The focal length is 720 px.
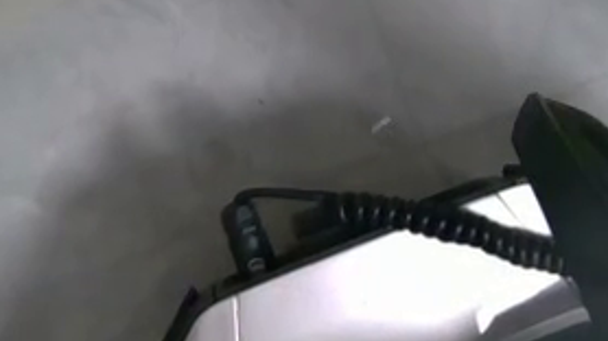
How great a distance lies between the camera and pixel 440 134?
0.740 meters

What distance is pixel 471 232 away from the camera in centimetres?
47.0

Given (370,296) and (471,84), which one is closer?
(370,296)

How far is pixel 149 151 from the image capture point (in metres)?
0.701

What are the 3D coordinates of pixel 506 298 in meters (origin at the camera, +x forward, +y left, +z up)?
(0.507, -0.136, -0.086)

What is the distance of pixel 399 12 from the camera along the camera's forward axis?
0.727 metres

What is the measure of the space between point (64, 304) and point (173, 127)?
0.701 ft

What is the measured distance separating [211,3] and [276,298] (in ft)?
1.123

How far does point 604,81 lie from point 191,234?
445mm

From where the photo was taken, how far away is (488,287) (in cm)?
50.3

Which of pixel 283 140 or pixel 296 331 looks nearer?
pixel 296 331

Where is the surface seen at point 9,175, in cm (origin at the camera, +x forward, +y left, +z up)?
(68.1, 29.6, -0.5)

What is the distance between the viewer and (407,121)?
28.94 inches

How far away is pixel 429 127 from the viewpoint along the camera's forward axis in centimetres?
73.8

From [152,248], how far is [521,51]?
423 mm

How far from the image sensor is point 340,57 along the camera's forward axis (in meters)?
0.722

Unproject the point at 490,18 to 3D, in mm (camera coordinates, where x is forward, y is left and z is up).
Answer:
(740, -185, 154)

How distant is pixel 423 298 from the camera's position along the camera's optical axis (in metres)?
0.499

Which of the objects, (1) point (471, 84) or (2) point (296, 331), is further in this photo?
(1) point (471, 84)

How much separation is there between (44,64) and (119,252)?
8.05 inches

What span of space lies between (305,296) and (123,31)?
1.156ft
